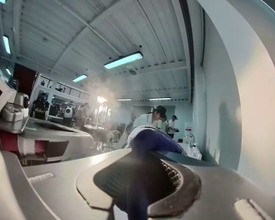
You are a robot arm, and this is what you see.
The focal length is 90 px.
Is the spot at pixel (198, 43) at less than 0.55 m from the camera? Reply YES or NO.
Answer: NO
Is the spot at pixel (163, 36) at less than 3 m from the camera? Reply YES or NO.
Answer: YES
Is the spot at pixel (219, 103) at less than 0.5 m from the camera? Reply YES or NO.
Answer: NO
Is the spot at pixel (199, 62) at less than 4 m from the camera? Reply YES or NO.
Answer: YES
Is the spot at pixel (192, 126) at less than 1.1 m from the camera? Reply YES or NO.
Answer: NO
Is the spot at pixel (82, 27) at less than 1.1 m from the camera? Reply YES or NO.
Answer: NO
